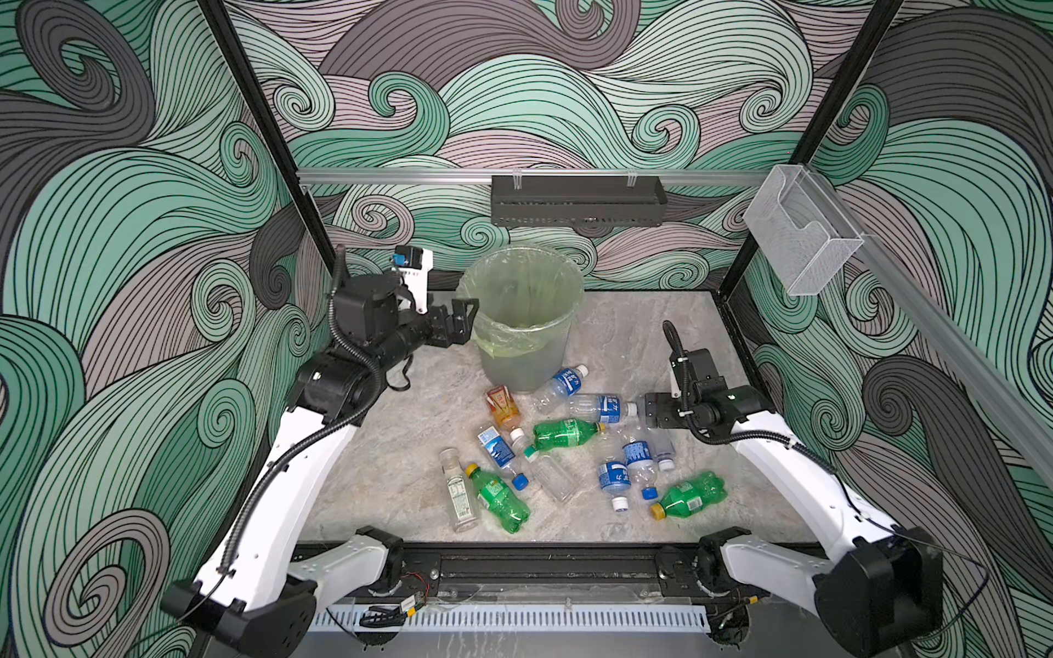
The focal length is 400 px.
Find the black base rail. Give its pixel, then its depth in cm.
(528, 571), 76.5 cm
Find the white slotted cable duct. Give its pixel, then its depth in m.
(418, 618), 0.712 m
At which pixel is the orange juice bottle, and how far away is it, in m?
(498, 398), 0.934 m
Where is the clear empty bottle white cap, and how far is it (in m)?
(552, 481), 0.865 m
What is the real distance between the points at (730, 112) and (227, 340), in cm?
114.8
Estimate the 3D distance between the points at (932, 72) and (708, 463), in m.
0.808
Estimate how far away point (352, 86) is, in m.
0.825
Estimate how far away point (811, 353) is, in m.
0.922
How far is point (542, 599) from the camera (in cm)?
72.7
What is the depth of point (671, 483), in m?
0.861
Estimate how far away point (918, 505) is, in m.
0.679
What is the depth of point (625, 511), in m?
0.805
